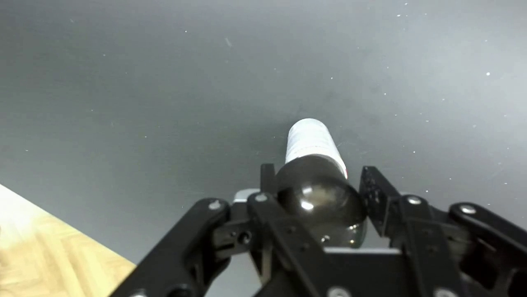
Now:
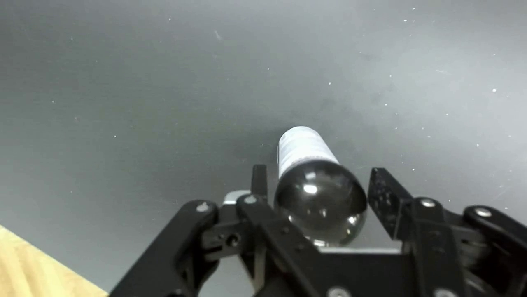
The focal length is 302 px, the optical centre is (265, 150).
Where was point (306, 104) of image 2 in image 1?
[311, 98]
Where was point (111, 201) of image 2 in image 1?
[145, 192]
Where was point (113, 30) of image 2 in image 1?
[137, 44]
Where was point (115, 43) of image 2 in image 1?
[140, 55]
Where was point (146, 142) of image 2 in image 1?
[172, 140]
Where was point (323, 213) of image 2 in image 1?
moved
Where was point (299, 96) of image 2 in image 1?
[304, 91]
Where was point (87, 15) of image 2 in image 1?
[114, 32]
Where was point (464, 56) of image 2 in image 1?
[457, 44]
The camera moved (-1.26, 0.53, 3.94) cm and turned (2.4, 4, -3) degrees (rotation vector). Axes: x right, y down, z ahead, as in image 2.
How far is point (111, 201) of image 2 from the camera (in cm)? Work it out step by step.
In image 1: (145, 192)
Lens distortion: small
With the camera's turn undone = (145, 192) rotated by (-2.4, -4, 3) degrees = (116, 199)
Shift in x = 116 − 111 = 5 px, too small to triangulate
Depth by eye ≈ 37.5 cm
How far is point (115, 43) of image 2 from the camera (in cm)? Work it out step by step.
In image 1: (140, 55)
Lens distortion: small
With the camera's turn undone = (140, 55) rotated by (-2.4, -4, 3) degrees = (121, 59)
Shift in y = 59 − 43 = 16 px
Pixels from centre = 59 − 150 = -91 px
Depth = (focal length × move down − pixels from centre × move ahead) ÷ shift = (302 × 0.53 − (-91) × 3.94) ÷ 16 = (160.06 − (-358.54)) ÷ 16 = 518.6 ÷ 16 = 32.4 cm
